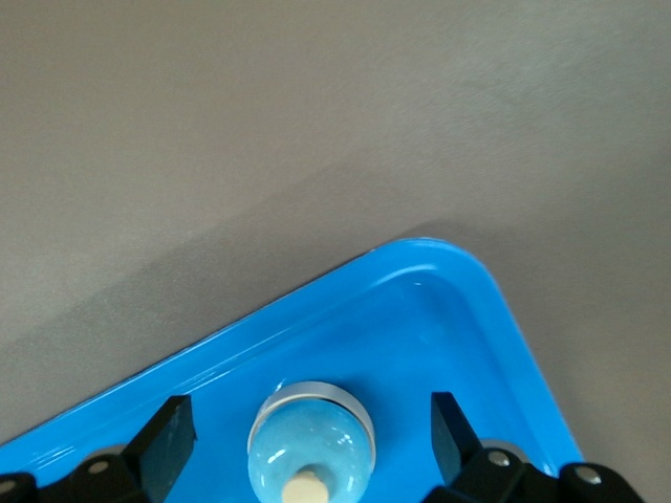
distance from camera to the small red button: Can't see any small red button.
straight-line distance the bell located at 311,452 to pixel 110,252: 14.0 centimeters.
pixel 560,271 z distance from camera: 20.0 centimeters.
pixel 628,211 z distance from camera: 19.5 centimeters.
